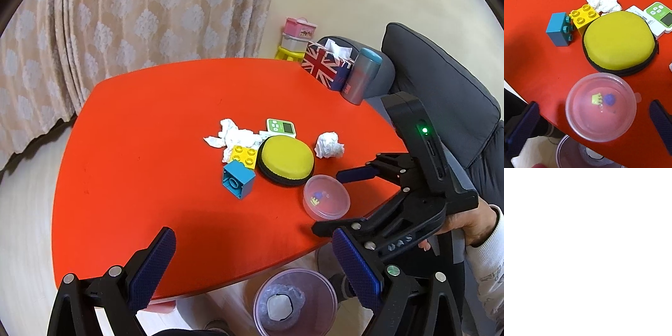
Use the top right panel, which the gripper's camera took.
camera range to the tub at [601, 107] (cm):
13.3
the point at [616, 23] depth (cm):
12.9
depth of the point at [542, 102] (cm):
15.1
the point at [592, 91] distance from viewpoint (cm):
13.2
